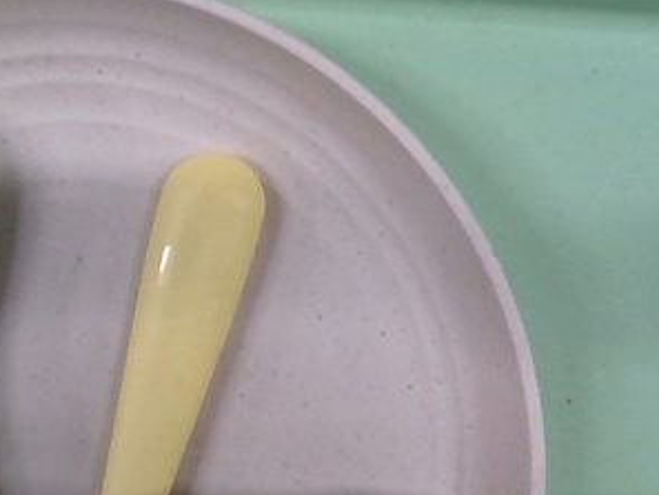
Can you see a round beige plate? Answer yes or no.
Yes
